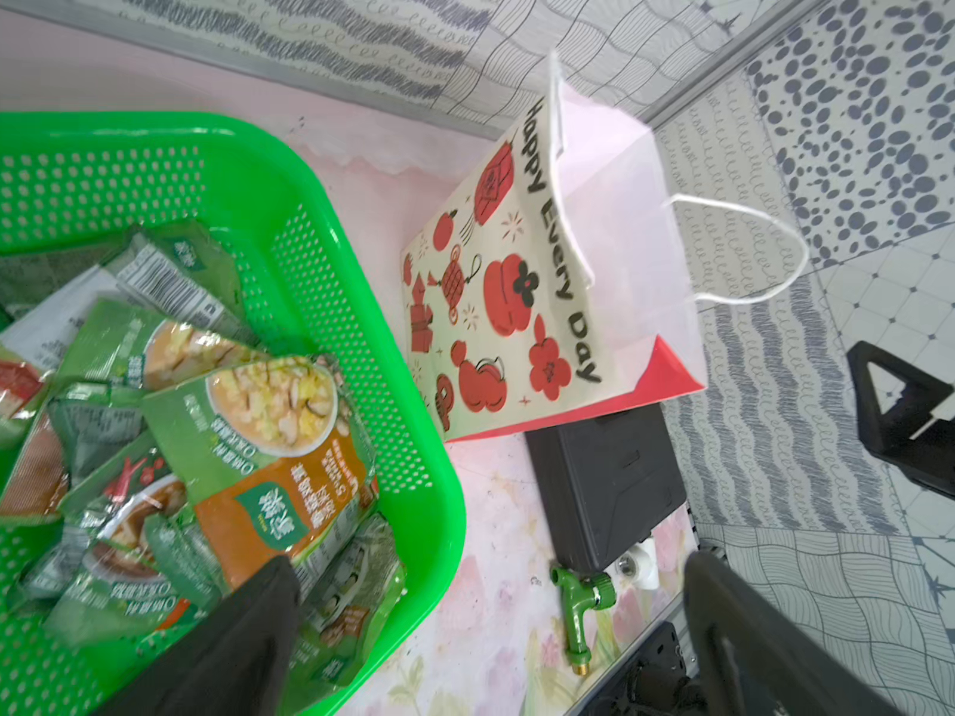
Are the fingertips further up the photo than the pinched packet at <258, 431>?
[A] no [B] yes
A
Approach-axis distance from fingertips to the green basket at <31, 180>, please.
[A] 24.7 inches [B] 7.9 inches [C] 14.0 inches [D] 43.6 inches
B
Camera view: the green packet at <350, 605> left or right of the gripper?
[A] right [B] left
B
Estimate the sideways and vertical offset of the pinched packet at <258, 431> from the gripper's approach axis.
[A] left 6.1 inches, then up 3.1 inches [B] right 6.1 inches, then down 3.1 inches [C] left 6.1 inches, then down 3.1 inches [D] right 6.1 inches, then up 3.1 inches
C
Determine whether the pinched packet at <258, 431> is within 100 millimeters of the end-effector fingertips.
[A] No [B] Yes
A
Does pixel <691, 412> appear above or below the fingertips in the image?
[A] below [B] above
B
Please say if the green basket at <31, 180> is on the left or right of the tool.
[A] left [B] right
A
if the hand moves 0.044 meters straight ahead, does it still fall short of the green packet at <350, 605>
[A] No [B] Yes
B
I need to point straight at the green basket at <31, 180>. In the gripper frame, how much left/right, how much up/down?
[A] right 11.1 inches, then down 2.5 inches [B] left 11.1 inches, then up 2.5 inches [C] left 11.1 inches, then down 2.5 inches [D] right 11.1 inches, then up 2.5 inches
B
